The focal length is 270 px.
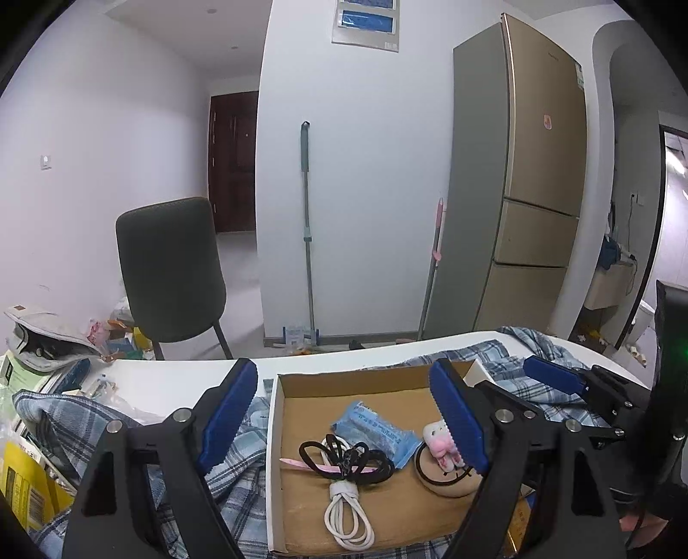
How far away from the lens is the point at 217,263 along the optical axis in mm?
938

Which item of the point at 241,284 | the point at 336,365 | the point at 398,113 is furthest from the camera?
the point at 241,284

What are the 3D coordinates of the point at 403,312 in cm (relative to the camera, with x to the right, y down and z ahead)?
(35.6, 13.5, 154.7)

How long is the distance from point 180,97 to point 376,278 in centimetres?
304.7

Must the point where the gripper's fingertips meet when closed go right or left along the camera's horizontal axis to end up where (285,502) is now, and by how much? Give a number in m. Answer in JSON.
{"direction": "left", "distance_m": 0.051}

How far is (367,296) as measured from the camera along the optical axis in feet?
4.803

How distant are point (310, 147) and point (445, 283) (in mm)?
968

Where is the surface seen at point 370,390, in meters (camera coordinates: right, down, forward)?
(0.030, 0.117, 0.291)

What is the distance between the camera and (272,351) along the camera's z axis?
4.992ft

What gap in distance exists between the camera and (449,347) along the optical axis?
0.405m

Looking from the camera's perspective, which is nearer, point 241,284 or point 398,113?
point 398,113

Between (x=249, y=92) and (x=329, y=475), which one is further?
(x=249, y=92)

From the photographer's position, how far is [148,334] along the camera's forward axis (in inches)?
33.09

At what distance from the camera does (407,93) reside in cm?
100.4

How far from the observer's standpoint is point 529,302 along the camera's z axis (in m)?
1.003

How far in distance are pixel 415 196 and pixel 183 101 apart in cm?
300.6

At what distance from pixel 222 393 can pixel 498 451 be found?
100 millimetres

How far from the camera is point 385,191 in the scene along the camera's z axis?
4.016 feet

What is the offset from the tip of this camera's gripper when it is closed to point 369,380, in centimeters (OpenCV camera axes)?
(2.9, 6.7, 15.3)

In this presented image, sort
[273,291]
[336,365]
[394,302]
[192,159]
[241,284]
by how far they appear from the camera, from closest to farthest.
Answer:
1. [336,365]
2. [273,291]
3. [394,302]
4. [241,284]
5. [192,159]

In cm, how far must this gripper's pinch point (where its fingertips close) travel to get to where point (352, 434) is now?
14.2

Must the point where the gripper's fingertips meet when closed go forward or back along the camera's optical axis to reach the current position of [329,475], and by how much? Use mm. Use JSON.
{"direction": "forward", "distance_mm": 48}

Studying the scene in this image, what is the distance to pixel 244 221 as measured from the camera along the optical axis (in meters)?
3.691

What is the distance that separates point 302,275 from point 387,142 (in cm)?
80.0

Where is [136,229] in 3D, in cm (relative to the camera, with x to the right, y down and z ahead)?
(-63.8, -18.4, 61.3)

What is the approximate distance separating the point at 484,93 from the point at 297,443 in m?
1.283

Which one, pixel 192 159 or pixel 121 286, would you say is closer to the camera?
pixel 121 286
